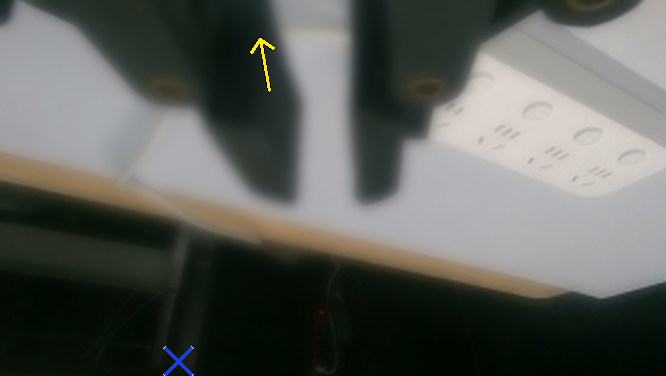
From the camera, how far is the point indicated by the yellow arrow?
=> I'd say 8.0 cm.
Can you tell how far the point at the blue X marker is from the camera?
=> Estimated at 181.0 cm.
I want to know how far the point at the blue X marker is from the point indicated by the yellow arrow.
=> Best guess: 194.1 cm.
